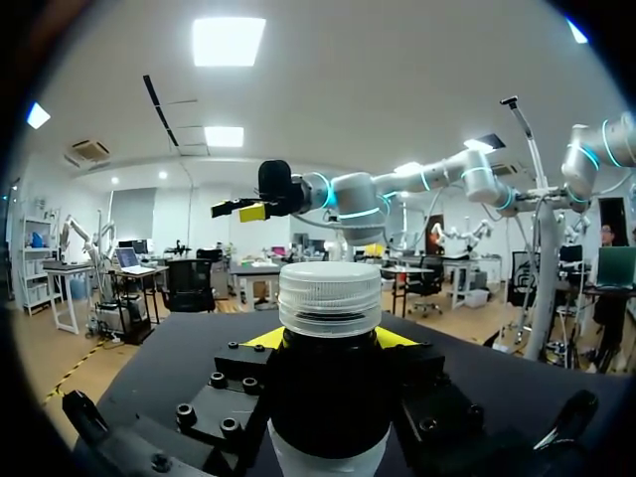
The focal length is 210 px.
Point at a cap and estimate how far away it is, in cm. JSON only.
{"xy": [328, 298], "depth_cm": 7.9}
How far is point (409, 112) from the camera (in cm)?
203.0
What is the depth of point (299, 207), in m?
0.46
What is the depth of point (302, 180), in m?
0.46
